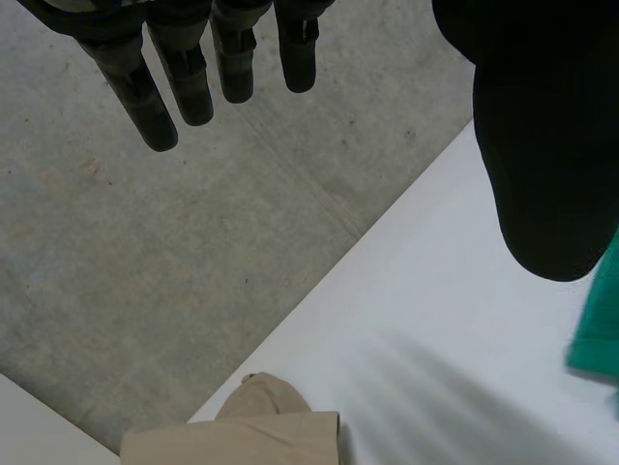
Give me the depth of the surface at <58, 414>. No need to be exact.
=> The depth is 60cm.
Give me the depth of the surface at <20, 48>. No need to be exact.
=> The depth is 57cm.
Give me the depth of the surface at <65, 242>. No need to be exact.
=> The depth is 60cm.
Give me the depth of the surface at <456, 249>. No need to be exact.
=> The depth is 45cm.
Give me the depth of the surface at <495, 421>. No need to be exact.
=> The depth is 26cm.
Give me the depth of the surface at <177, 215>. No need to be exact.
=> The depth is 64cm.
